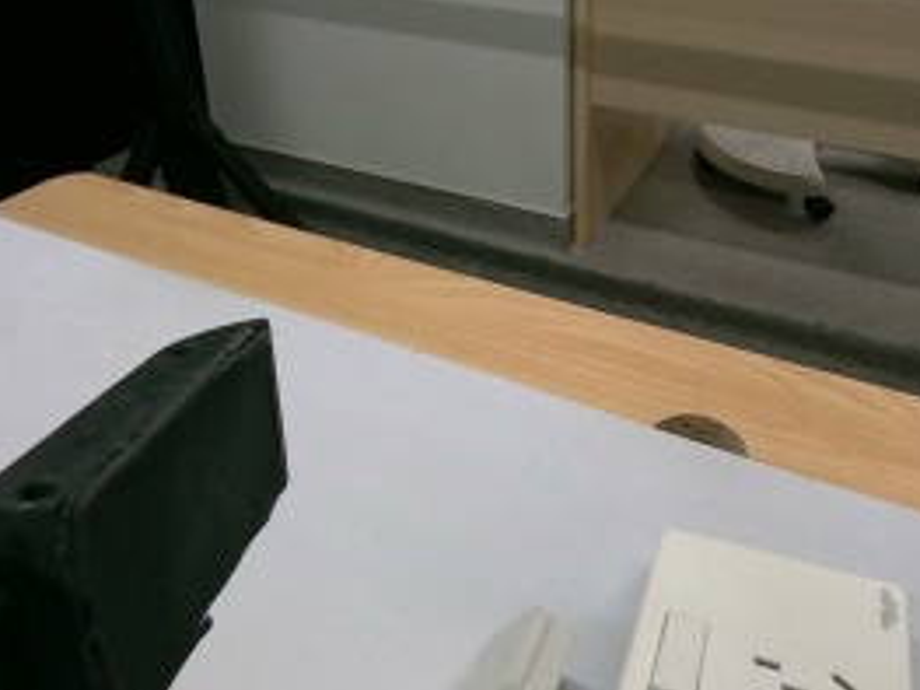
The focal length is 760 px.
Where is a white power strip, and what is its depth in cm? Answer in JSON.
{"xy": [771, 635], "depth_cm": 24.3}
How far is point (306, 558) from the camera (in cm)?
29.5
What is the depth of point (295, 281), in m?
0.484
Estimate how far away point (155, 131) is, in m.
1.381
